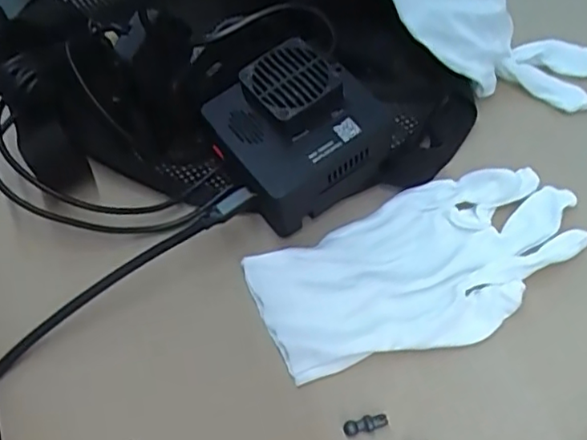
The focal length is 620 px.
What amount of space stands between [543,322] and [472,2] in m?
0.20

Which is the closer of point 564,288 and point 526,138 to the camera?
point 564,288

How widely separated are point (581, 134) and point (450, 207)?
0.382ft

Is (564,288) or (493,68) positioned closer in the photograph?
(564,288)

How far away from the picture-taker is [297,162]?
0.31m

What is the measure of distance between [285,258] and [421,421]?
0.338ft

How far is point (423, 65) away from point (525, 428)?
225 millimetres

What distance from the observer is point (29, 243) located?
1.107 feet

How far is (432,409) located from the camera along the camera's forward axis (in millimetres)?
288

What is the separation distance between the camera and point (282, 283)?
314 mm

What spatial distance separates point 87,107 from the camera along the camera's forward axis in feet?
0.99

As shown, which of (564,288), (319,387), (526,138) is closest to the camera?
(319,387)

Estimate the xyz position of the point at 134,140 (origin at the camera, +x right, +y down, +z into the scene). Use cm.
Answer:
(-8.5, -4.3, 33.3)

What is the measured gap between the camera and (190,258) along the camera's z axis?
0.33 metres

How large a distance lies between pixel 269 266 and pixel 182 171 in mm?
82

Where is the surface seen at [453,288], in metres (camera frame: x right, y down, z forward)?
(0.083, 0.035, 0.320)

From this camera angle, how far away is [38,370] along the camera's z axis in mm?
299

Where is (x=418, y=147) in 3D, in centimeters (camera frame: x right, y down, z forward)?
(7.6, -4.3, 37.2)

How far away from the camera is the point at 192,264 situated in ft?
1.07

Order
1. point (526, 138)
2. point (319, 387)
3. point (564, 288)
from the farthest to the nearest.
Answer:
point (526, 138), point (564, 288), point (319, 387)

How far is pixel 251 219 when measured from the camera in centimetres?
34.0

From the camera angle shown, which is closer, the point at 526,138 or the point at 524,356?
the point at 524,356

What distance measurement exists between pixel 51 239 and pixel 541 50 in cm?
33.2
